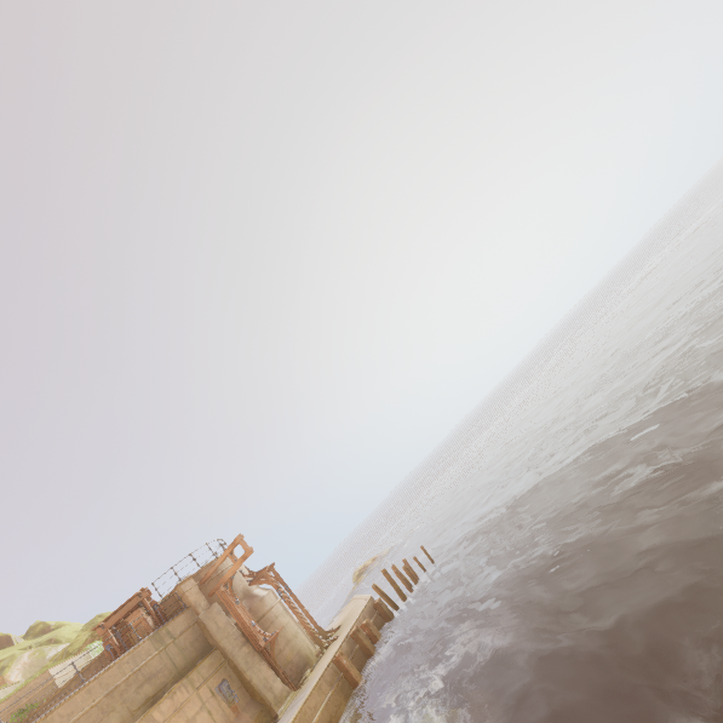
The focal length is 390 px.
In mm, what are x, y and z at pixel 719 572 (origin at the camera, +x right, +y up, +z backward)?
(7128, -4207, -7519)

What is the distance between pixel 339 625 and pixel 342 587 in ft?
167

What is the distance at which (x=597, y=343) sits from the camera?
50.3 m

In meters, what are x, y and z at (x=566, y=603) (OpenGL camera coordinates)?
(5.81, -6.90, -10.77)

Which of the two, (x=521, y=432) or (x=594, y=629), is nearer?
(x=594, y=629)

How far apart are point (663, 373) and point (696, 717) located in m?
18.2

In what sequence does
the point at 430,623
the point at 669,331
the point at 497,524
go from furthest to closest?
the point at 669,331 > the point at 497,524 > the point at 430,623

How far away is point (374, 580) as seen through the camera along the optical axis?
41.1 meters

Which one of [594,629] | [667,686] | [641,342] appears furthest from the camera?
[641,342]

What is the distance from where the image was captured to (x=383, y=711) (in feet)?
48.2

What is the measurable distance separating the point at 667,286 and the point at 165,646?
2035 inches

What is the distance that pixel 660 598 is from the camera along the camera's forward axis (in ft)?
26.8

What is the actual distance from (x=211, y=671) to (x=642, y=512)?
57.1 feet

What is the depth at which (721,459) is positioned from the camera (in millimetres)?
10333

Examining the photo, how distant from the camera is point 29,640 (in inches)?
1096

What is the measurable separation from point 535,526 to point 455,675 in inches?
287

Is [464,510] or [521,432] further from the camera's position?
[521,432]

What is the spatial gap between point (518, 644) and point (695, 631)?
18.0ft

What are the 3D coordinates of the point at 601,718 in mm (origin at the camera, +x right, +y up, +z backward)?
(4489, -6698, -7040)

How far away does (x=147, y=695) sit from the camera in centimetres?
1413

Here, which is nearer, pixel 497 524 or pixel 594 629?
pixel 594 629

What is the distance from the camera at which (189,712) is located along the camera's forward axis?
14345 millimetres

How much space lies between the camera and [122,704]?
13.5m
